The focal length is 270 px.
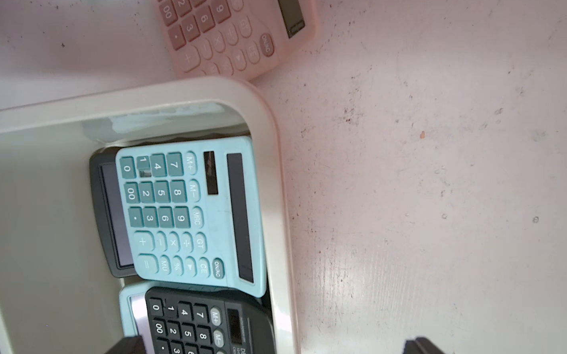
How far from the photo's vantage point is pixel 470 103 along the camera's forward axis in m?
0.25

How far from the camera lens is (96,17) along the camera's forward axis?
292 mm

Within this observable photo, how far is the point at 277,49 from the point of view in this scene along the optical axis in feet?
0.79

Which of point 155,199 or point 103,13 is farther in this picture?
point 103,13

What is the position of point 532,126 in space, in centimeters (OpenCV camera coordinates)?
(21.7, -3.9, 24.2)

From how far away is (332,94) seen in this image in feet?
0.87

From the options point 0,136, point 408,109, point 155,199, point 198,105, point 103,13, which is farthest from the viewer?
point 103,13

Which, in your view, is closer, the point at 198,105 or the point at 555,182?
the point at 198,105

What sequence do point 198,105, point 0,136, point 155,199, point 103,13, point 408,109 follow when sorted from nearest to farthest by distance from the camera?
1. point 198,105
2. point 0,136
3. point 155,199
4. point 408,109
5. point 103,13

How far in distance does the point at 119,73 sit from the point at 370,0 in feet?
0.85

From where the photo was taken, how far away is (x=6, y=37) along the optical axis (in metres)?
0.31

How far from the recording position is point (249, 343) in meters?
0.23

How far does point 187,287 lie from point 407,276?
227 millimetres

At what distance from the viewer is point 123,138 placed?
0.775 ft

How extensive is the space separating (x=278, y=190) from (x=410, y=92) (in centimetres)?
18.2

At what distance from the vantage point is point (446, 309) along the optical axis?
0.27 meters

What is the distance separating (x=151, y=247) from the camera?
0.789 ft

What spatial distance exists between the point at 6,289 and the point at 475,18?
422 millimetres

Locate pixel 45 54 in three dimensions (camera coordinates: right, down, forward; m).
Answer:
(-0.267, -0.127, 0.307)

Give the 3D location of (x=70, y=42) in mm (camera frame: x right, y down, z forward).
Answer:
(-232, -135, 300)

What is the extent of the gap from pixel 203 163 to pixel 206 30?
4.73 inches

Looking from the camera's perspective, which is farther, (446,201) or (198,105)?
(446,201)

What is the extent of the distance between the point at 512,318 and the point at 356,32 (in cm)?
30.2
